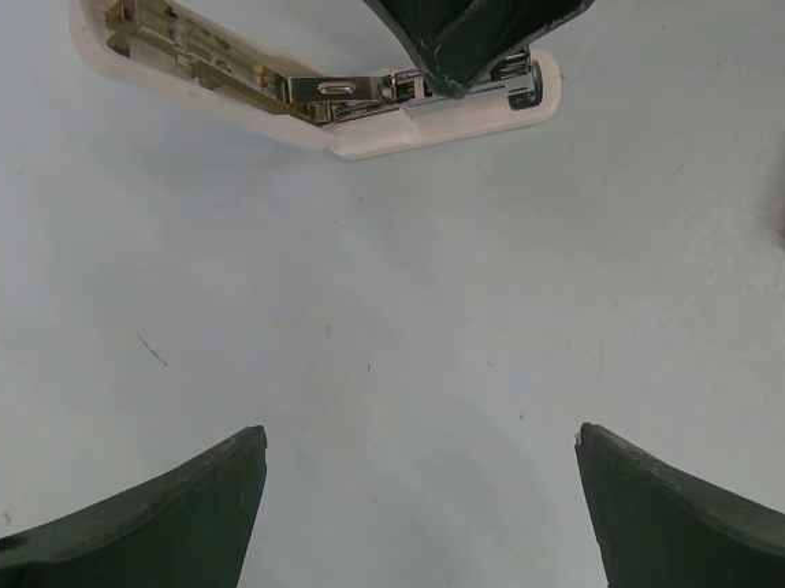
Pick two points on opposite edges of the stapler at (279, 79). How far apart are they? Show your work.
True size ≈ 16.4 cm
Opposite edges: (116, 79), (560, 79)
Size in pixels = 560 − 116 = 444 px
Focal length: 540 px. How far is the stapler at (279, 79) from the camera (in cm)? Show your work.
Depth = focal length × true size / size in pixels = 540 × 16.4 / 444 = 19.9 cm
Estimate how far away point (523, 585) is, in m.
0.22
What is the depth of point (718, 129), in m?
0.21
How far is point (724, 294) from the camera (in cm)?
20.5
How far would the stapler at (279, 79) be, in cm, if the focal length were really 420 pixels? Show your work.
Depth = focal length × true size / size in pixels = 420 × 16.4 / 444 = 15.5 cm
